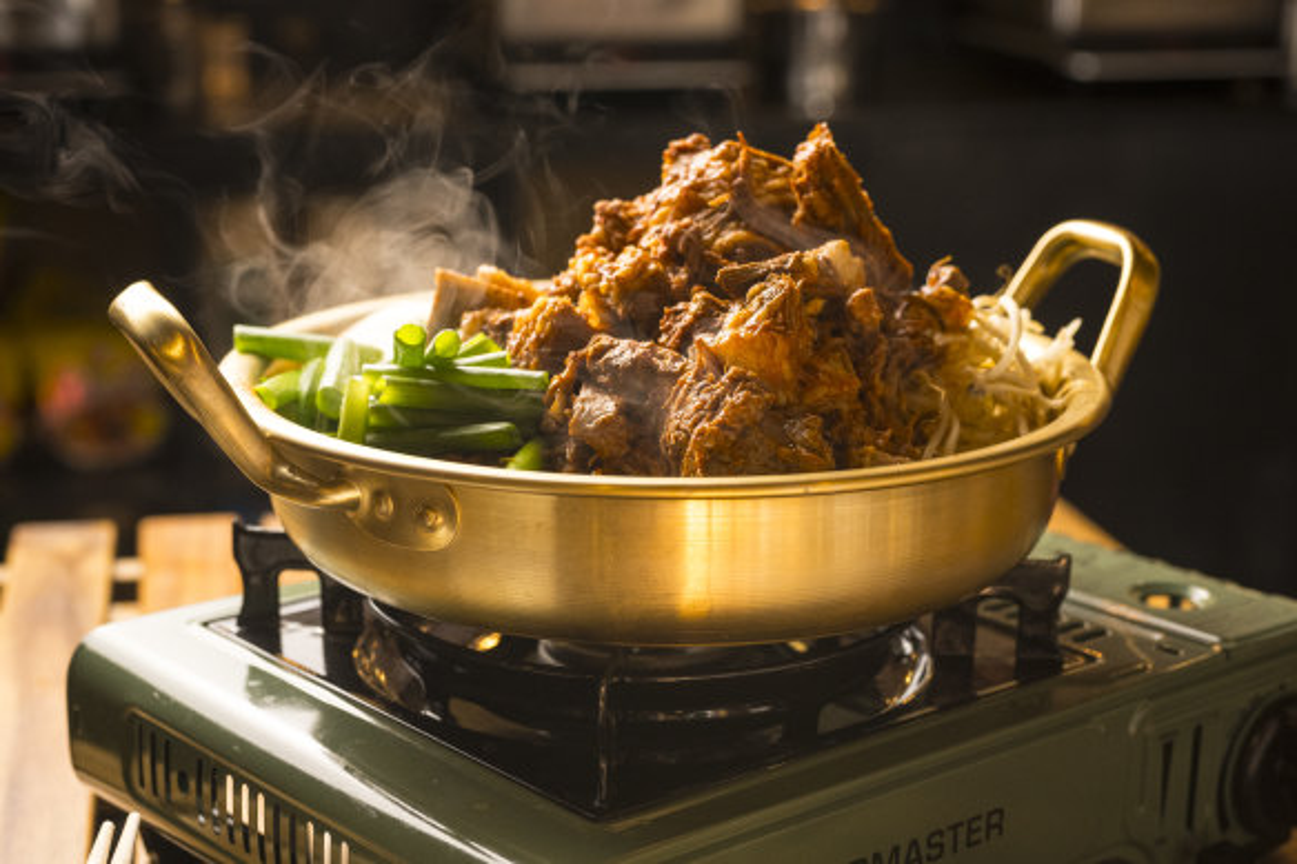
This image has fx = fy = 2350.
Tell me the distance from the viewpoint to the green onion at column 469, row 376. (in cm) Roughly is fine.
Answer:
It's 70 cm away.
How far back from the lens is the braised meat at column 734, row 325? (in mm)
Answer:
Looks like 676 mm.
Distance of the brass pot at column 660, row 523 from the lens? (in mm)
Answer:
619 mm.
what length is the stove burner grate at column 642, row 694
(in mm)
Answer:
That's around 235 mm.
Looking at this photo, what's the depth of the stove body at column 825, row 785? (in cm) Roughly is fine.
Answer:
Depth: 64 cm.
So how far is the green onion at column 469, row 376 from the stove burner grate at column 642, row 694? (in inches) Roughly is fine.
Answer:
~4 in
